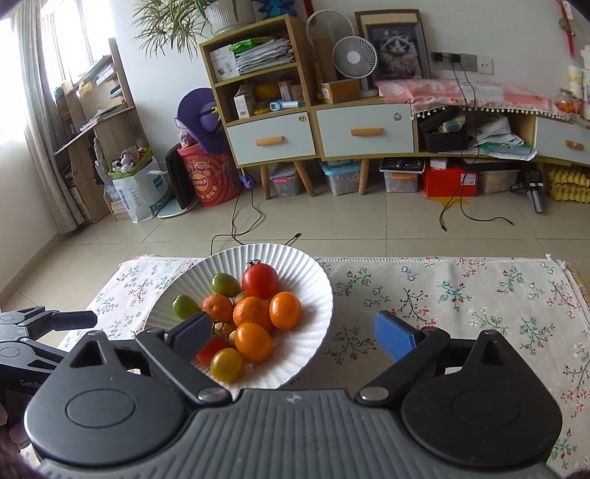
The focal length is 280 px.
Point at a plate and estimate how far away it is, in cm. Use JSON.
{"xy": [306, 280], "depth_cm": 27.4}
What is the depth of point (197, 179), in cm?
127.7
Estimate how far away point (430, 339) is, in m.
0.081
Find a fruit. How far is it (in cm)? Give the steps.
Location: (253, 342)
Opposite edges: (239, 325), (266, 358)
Size in the image = √((266 - 239)² + (358 - 325)²) = 43 px
True size ≈ 3.6 cm
Distance from the camera = focal length × true size / size in the image = 280 × 3.6 / 43 = 23.4 cm
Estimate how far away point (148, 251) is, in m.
1.166
